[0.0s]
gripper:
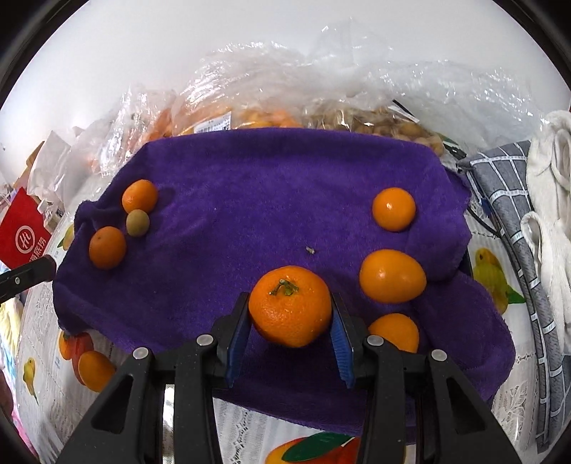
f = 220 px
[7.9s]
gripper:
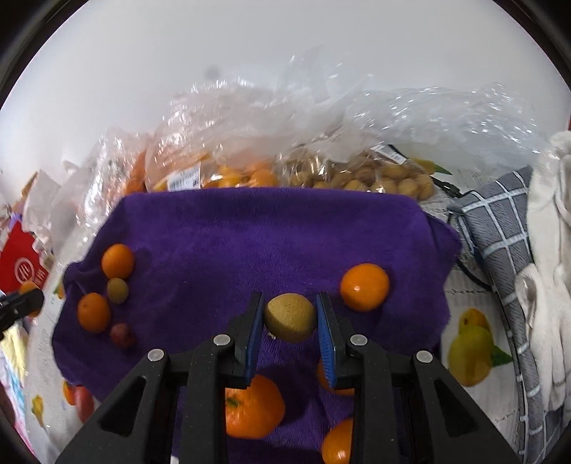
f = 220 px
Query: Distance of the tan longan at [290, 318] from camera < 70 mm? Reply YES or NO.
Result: NO
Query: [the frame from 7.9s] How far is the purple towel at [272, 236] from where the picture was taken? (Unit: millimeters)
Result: 189
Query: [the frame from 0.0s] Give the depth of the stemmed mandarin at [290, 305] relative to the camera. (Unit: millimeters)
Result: 93
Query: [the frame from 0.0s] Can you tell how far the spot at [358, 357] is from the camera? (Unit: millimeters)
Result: 70
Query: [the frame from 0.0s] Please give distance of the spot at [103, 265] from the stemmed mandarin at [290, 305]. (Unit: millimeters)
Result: 172
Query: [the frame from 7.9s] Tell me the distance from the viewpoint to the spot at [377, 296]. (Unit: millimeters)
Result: 127
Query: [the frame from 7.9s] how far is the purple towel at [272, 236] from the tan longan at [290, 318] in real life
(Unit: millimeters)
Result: 98
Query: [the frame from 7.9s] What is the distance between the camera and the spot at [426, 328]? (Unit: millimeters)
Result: 103
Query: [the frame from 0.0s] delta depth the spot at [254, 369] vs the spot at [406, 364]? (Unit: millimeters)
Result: 45
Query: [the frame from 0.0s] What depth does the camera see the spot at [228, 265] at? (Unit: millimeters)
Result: 148
